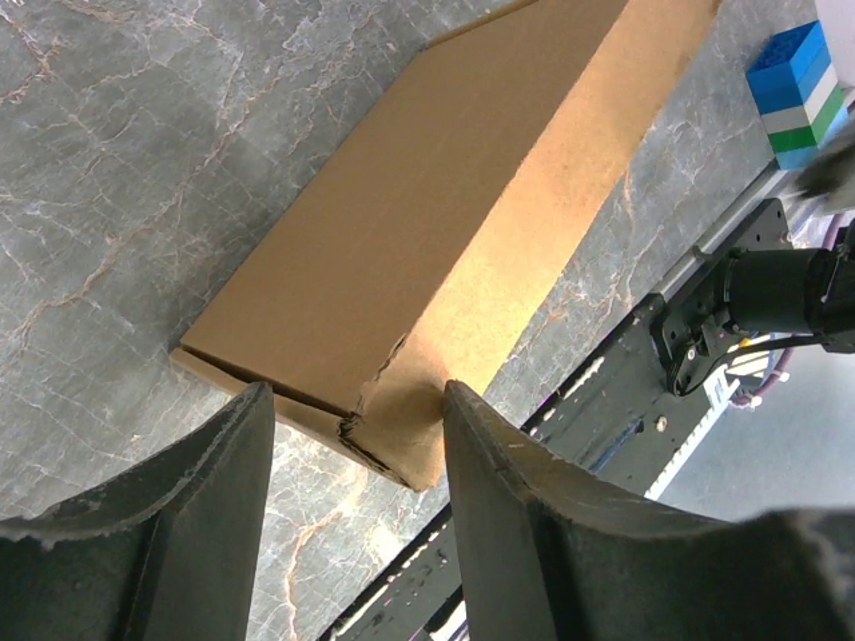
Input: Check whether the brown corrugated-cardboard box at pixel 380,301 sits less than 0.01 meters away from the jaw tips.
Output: no
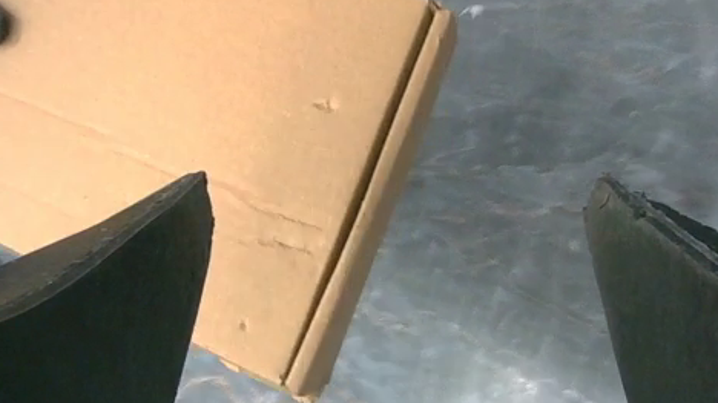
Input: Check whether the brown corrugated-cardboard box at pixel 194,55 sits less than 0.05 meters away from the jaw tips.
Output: no
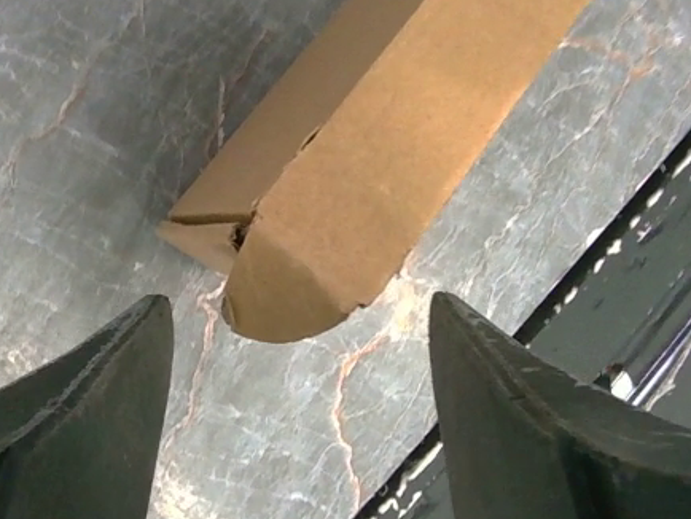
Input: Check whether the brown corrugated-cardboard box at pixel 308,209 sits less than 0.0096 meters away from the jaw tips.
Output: no
